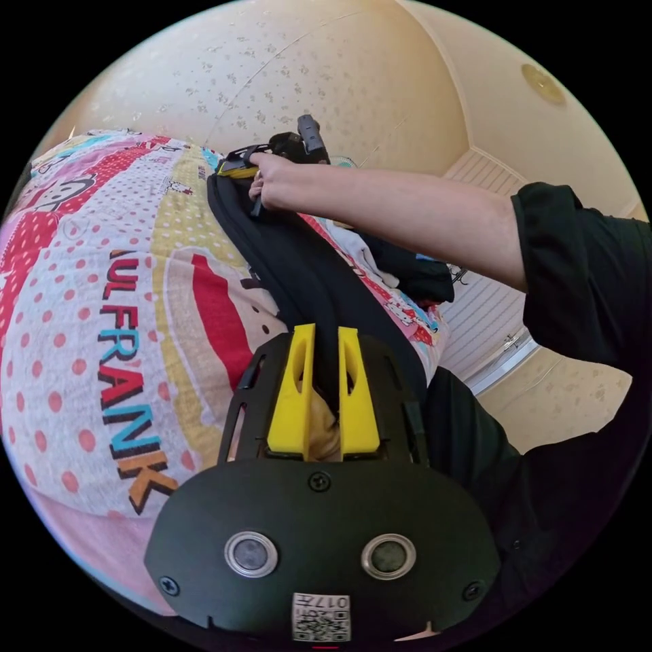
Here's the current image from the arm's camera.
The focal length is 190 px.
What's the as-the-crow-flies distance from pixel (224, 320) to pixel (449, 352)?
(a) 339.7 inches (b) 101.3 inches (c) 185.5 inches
(b)
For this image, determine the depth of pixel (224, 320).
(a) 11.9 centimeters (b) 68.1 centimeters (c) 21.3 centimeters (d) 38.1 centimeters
(a)
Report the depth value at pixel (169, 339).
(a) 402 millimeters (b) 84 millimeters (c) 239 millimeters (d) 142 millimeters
(b)
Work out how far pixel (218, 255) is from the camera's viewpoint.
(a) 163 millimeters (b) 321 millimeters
(a)
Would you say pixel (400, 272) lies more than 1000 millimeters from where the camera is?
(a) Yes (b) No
(b)
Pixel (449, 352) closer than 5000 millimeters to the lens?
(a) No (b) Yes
(b)
